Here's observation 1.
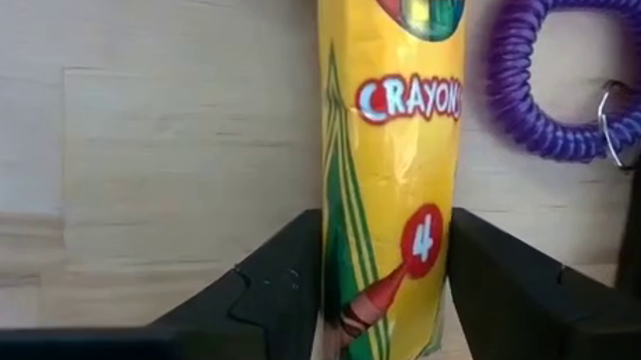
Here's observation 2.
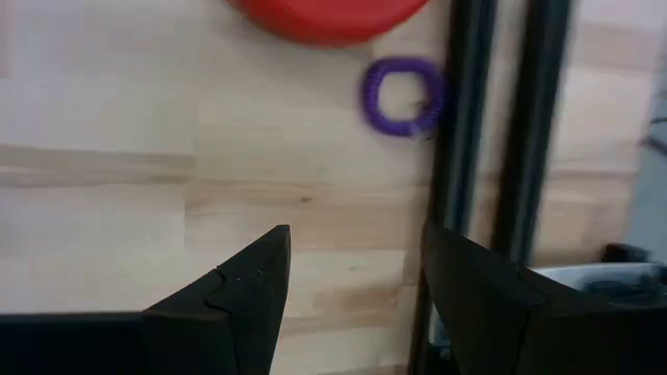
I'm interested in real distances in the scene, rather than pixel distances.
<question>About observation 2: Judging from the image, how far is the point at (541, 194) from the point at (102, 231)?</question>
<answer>11.1 inches</answer>
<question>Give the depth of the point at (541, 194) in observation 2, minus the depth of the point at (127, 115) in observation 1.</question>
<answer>5.3 inches</answer>
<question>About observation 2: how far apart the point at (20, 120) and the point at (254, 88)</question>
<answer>4.7 inches</answer>
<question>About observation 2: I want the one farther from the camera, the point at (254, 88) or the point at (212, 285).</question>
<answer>the point at (254, 88)</answer>
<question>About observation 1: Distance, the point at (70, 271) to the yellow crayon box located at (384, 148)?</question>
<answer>3.1 inches</answer>
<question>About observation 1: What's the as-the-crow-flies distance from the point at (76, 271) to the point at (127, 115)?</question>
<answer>1.5 inches</answer>
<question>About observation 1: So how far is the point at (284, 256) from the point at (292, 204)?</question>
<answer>1.4 inches</answer>
